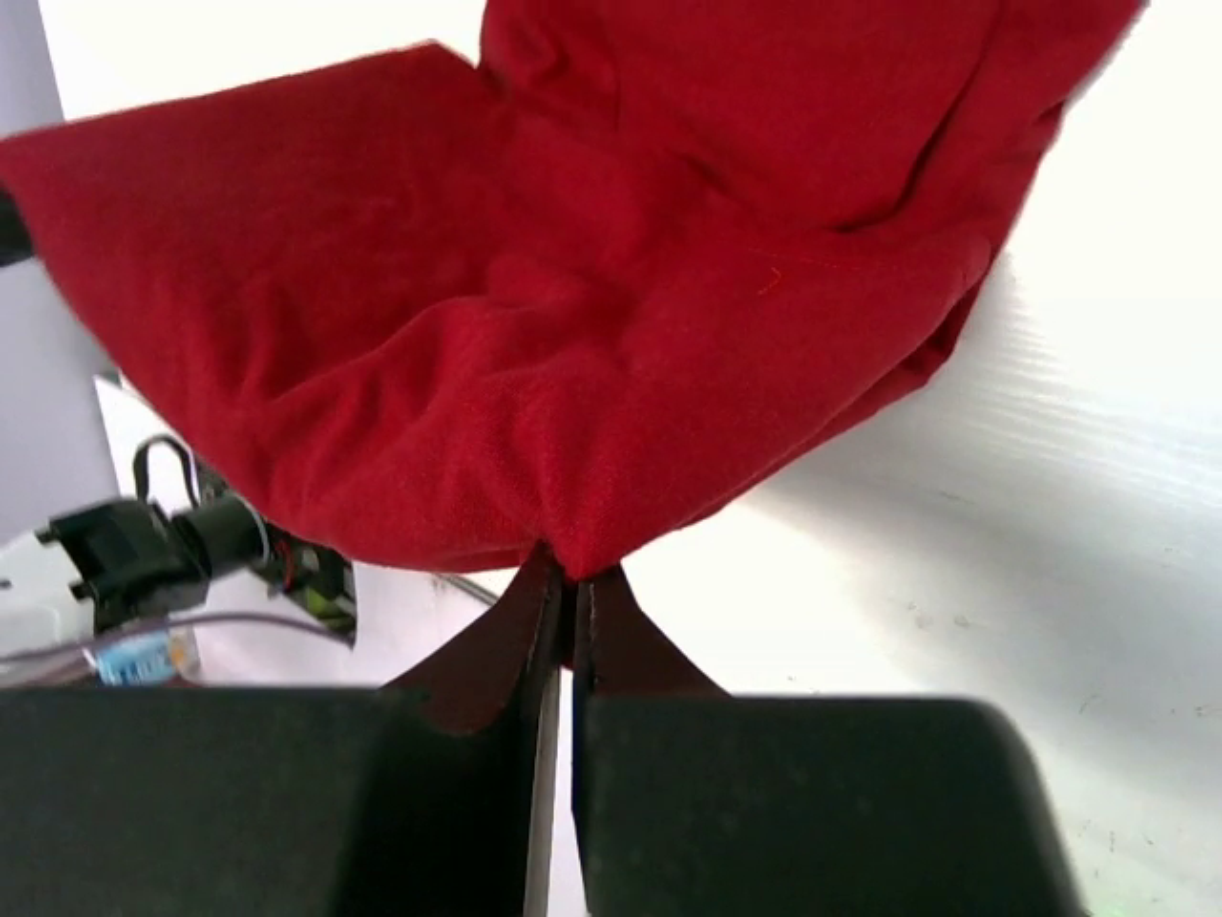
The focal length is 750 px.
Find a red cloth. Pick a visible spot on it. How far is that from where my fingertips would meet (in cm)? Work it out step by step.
Where the fingertips would meet: pixel (579, 553), depth: about 14.9 cm
Red cloth: pixel (264, 262), depth: about 20.9 cm
Forward = object depth - fingertip depth = 20.9 - 14.9 = 6.0 cm
Right of the fingertips: about -9.1 cm
Down from the fingertips: about -7.5 cm
Straight-line distance = sqrt(forward^2 + right^2 + down^2) = sqrt(6.0^2 + (-9.1)^2 + (-7.5)^2) = 13.2 cm
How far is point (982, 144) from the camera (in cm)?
23.2
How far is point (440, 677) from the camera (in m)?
0.078
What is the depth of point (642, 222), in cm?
25.8
